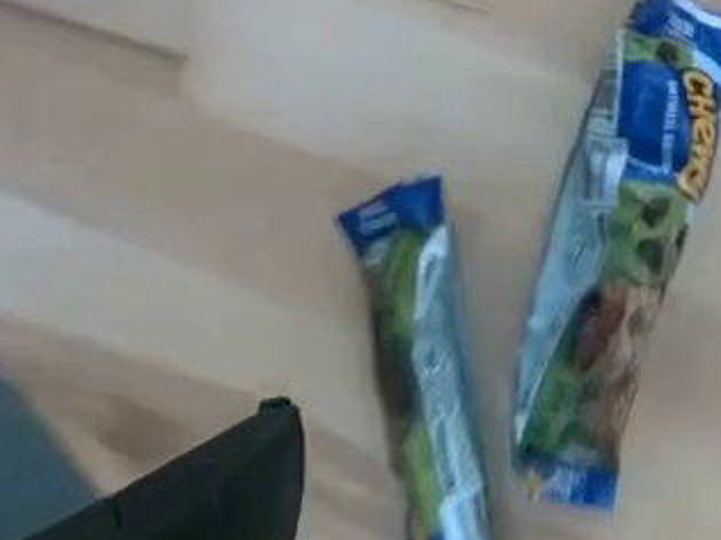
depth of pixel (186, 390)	9.0 in
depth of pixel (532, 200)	7.9 in
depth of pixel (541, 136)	7.9 in
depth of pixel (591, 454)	7.2 in
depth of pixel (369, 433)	8.4 in
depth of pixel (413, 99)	8.3 in
